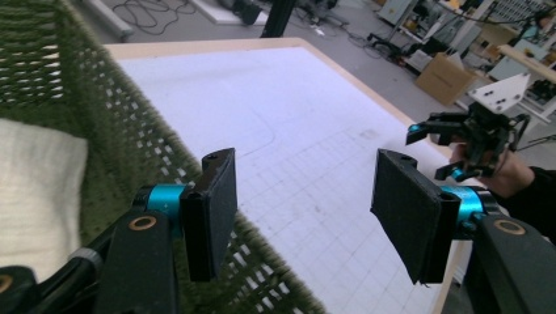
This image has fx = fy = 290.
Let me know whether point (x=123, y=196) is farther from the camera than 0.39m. no
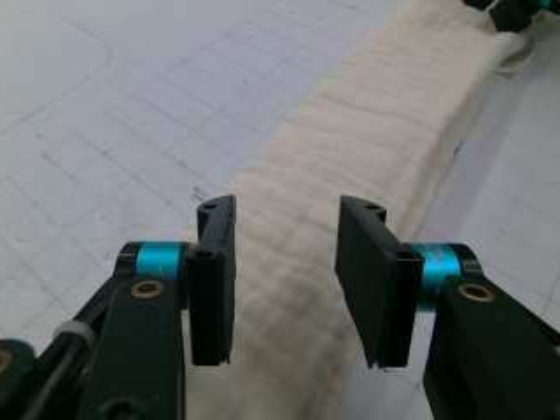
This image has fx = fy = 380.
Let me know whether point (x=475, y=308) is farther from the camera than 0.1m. no
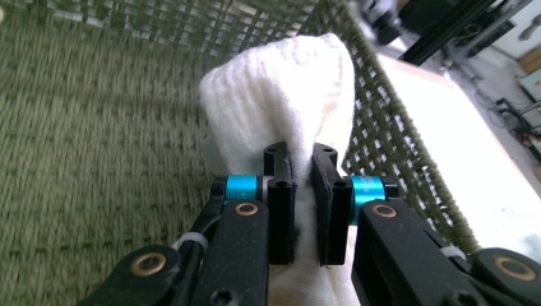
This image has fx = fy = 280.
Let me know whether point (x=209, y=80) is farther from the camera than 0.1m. yes
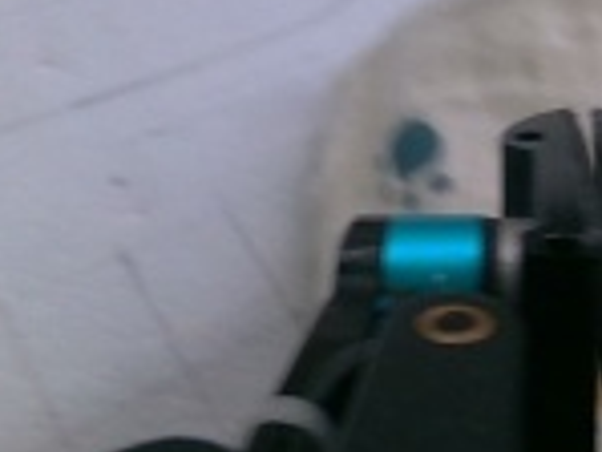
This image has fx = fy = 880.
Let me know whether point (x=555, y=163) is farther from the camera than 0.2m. no
